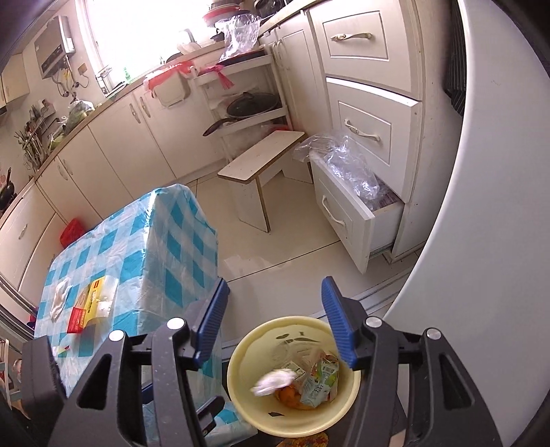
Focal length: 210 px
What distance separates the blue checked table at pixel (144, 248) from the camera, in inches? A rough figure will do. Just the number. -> 12
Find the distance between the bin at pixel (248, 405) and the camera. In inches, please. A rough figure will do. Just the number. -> 11
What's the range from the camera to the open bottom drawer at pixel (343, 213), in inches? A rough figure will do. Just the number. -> 20
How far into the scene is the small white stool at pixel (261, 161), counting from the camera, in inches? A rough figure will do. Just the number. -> 29
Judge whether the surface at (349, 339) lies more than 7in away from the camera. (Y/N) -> N
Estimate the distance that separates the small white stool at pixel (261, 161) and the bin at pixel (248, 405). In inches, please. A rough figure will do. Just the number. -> 28
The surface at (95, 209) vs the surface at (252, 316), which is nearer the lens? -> surface at (252, 316)
